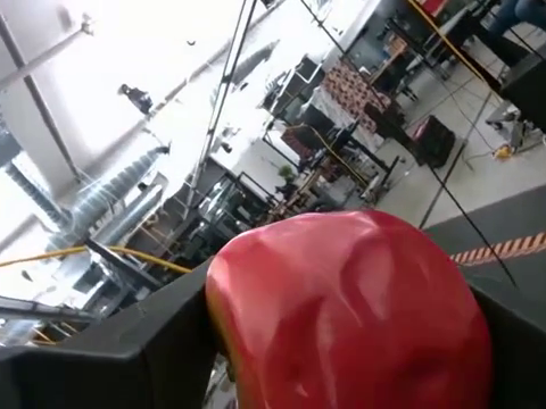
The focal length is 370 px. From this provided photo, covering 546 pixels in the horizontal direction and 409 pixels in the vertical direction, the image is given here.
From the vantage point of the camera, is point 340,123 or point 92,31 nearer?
point 92,31

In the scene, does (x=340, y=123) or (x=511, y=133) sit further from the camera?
(x=340, y=123)

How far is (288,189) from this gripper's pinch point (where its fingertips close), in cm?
537.1

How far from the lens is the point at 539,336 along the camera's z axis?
0.06 meters

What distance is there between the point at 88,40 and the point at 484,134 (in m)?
3.71

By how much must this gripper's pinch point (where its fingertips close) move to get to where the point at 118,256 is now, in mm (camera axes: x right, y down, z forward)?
(-350, 93, 714)

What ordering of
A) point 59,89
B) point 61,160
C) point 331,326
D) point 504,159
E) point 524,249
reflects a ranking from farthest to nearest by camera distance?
1. point 61,160
2. point 59,89
3. point 504,159
4. point 524,249
5. point 331,326

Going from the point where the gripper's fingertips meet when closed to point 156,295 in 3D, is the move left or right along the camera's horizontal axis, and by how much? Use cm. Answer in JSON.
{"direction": "left", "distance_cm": 4.3}

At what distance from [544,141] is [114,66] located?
3868mm

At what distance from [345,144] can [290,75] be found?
4.037 feet

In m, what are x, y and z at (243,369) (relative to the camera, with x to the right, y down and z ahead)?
(-0.006, 0.032, 0.072)

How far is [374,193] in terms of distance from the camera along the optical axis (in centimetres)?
493.1

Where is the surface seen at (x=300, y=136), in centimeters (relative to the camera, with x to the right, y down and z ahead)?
(39.7, -93.9, 513.4)

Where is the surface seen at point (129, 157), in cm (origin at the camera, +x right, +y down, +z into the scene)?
(-187.1, -61.7, 497.5)

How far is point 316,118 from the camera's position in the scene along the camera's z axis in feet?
16.45

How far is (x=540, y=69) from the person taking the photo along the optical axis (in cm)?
192.9

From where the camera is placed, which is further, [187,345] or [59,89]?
[59,89]

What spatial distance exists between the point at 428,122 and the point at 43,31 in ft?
11.73

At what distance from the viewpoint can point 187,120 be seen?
5372 mm

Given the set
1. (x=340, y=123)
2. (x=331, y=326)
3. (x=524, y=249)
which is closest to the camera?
(x=331, y=326)

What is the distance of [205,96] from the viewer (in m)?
5.25

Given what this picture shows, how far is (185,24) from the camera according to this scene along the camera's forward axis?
166.98 inches

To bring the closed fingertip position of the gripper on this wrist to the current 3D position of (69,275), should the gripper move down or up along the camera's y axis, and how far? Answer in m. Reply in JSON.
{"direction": "down", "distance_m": 0.925}

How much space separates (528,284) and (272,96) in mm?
4254

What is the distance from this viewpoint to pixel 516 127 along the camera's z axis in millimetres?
2818

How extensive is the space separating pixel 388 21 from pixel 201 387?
340.1cm

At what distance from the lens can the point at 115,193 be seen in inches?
190.66
